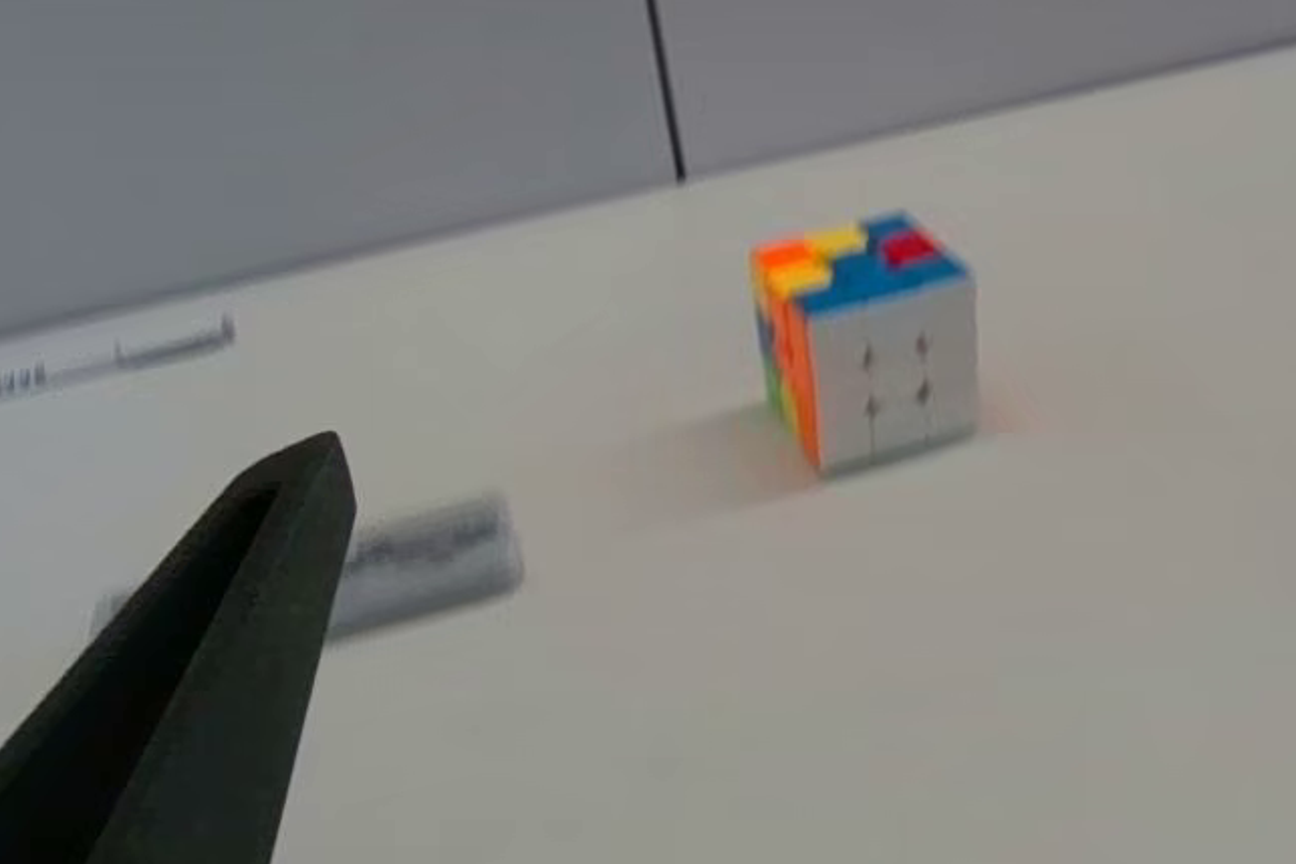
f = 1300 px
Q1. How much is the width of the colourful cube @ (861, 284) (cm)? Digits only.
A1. 7.0

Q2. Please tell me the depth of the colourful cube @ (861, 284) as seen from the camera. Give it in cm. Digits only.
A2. 39.6

